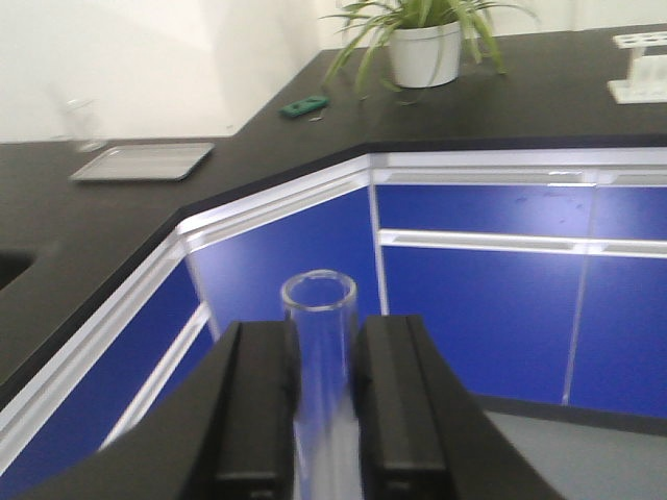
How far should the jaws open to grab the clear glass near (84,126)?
70 millimetres.
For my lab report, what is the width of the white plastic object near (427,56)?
146 millimetres.
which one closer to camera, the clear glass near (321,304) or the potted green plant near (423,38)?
The clear glass.
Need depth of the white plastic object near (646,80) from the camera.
930 millimetres.
